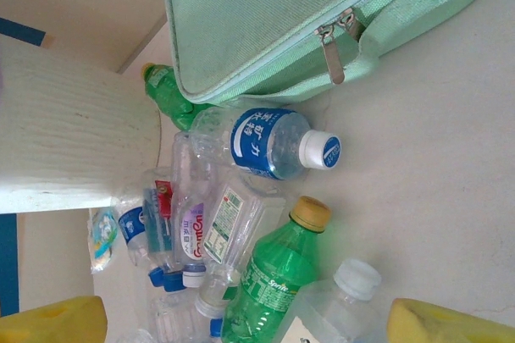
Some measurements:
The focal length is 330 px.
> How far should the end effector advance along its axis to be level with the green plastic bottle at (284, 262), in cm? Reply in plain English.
Around 14.9 centimetres to go.
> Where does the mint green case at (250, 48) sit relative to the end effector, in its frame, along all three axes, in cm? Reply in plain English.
0.3 centimetres to the right, 5.8 centimetres up and 20.6 centimetres forward, relative to the hand.
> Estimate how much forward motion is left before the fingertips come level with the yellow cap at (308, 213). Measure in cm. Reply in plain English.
16.2 centimetres along the approach axis.
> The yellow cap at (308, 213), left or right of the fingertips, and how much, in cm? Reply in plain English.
Probably 5.0 centimetres to the right.
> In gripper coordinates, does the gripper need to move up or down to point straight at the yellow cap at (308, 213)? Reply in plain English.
In gripper coordinates, pointing straight at the yellow cap at (308, 213) requires the gripper to move down.
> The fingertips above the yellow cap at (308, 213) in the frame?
No.
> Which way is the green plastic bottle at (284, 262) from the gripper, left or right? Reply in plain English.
Right, I think.
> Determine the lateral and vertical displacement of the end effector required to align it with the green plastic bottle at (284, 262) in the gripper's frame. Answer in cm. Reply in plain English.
The sideways and vertical offset from the gripper's axis to the green plastic bottle at (284, 262) is 3.1 centimetres to the right and 9.8 centimetres down.
